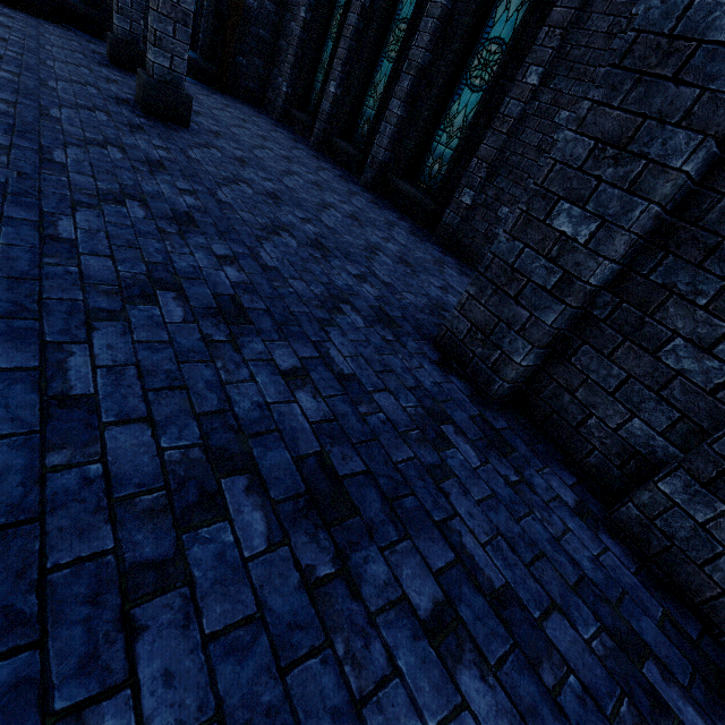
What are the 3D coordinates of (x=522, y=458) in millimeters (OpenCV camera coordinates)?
(1163, 695, 2631)

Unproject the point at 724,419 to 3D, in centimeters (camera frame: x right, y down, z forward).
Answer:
(218, 35, 219)

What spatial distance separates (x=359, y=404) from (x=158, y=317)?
135 centimetres

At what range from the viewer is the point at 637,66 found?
2.21 metres

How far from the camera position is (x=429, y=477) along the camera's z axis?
209 cm

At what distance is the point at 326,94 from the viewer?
33.1 feet

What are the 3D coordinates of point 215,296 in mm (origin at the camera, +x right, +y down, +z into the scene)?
(-1069, -483, 2641)

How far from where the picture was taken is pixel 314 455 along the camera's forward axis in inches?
73.8

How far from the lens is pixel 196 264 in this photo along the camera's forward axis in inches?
113

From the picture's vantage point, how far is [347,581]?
1.45m

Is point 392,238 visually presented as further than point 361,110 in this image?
No

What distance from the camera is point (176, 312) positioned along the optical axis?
2.32 meters

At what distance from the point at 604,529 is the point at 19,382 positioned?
331cm

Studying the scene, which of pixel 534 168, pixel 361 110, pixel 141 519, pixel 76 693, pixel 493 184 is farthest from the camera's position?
pixel 361 110

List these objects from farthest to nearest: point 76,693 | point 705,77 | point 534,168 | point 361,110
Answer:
point 361,110 → point 534,168 → point 705,77 → point 76,693

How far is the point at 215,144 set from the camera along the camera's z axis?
20.4 feet

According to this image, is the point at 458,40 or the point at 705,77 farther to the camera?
the point at 458,40

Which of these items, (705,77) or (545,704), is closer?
(545,704)

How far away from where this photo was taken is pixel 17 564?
3.59 feet

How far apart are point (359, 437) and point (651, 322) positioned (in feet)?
6.92

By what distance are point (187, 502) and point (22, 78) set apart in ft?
21.4

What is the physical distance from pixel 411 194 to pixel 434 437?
702 centimetres

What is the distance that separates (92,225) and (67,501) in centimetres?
229
